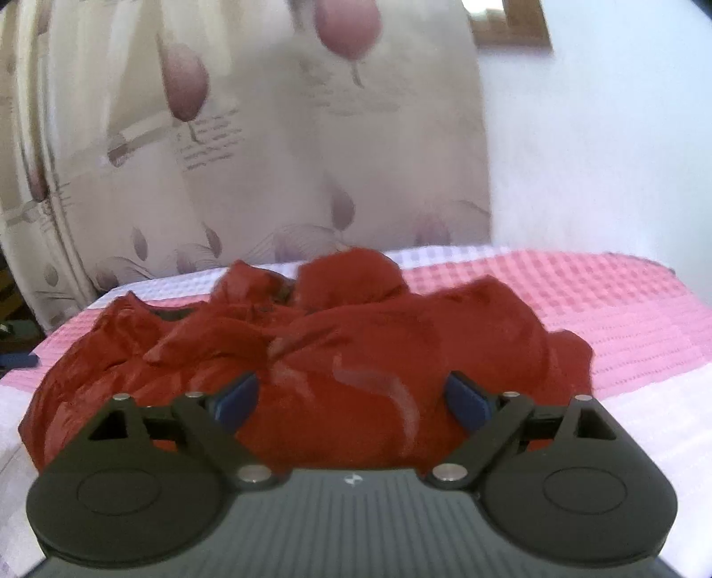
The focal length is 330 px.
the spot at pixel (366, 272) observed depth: 33.0 cm.
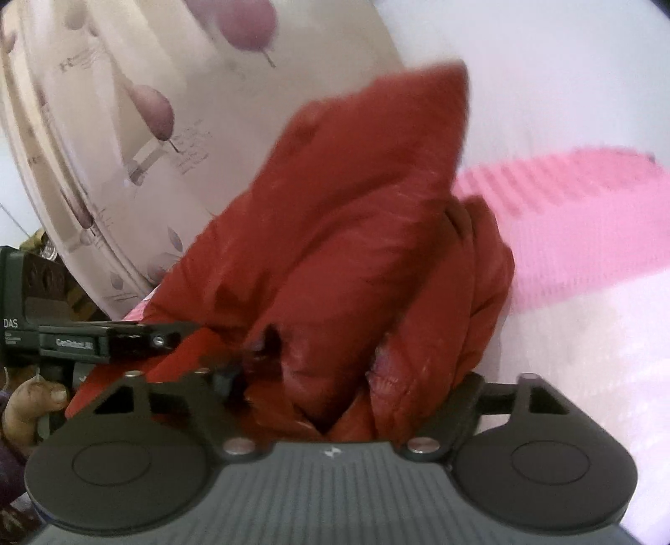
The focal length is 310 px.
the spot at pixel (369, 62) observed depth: 35.9 cm.
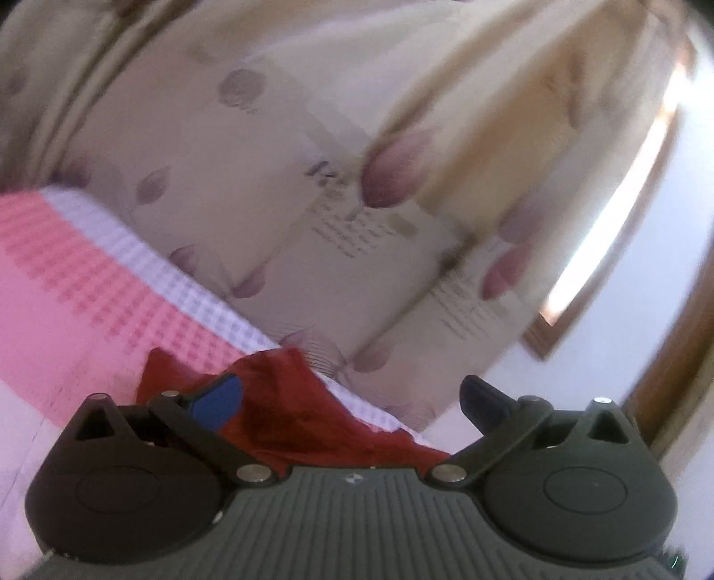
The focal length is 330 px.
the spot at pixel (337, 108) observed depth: 47.7 cm.
